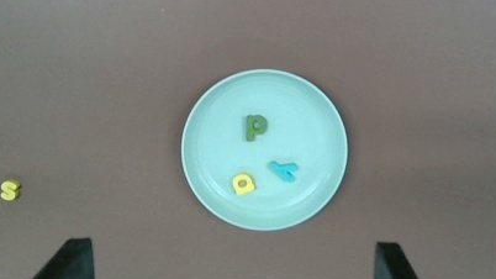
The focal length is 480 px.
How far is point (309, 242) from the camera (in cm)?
61.0
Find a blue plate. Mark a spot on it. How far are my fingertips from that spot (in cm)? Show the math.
Where the fingertips would meet: pixel (238, 252), depth ≈ 16.4 cm
Blue plate: pixel (264, 149), depth ≈ 59.0 cm
Forward = object depth - fingertip depth = 59.0 - 16.4 = 42.6 cm
Right of the fingertips ≈ 0.5 cm
Down from the fingertips ≈ 2.8 cm
Straight-line distance = sqrt(forward^2 + right^2 + down^2) = sqrt(42.6^2 + 0.5^2 + 2.8^2) = 42.7 cm
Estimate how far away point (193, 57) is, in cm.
58.3
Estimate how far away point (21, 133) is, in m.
0.601
